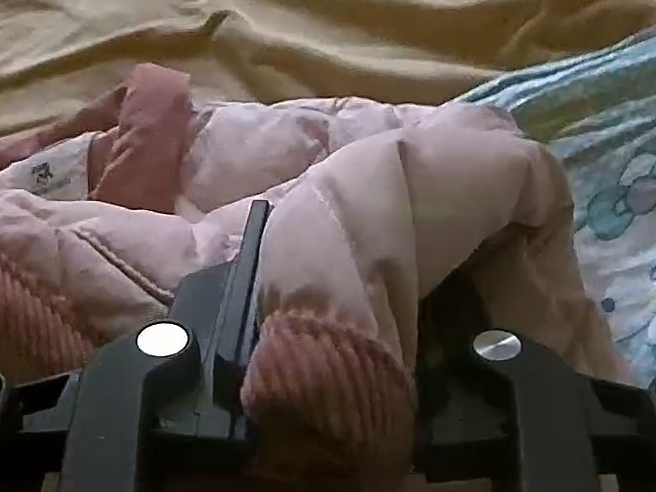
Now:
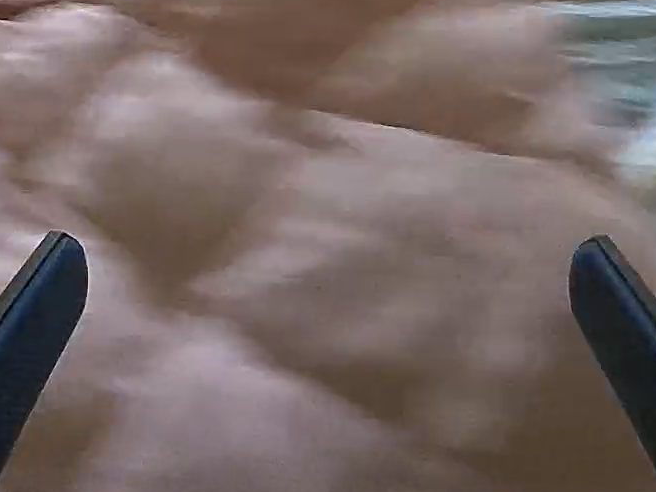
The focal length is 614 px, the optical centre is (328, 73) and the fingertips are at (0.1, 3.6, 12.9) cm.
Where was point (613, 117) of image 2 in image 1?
[641, 202]
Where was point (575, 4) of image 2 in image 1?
[573, 62]
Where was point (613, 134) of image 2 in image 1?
[644, 227]
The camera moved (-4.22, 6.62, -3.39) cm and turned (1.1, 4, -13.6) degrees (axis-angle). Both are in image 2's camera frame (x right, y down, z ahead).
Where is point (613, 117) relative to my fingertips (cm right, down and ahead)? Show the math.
Same point in image 1: (641, 202)
Lens distortion: too large to triangulate
Depth by eye ≈ 27.8 cm
Right of the camera ≈ 14.0 cm
Down from the camera ≈ 2.2 cm
From the fingertips = (right, down, depth) - fingertips = (14.0, 2.2, 27.8) - (0.1, 3.6, 12.9) = (13.9, -1.4, 14.9) cm
If I closed now, would that point be between the fingertips? no
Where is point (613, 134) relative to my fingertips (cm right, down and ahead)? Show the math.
Same point in image 1: (644, 227)
Lens distortion: too large to triangulate
Depth by eye ≈ 27.2 cm
Right of the camera ≈ 13.7 cm
Down from the camera ≈ 2.9 cm
From the fingertips = (right, down, depth) - fingertips = (13.7, 2.9, 27.2) - (0.1, 3.6, 12.9) = (13.6, -0.7, 14.3) cm
If I closed now, would that point be between the fingertips? no
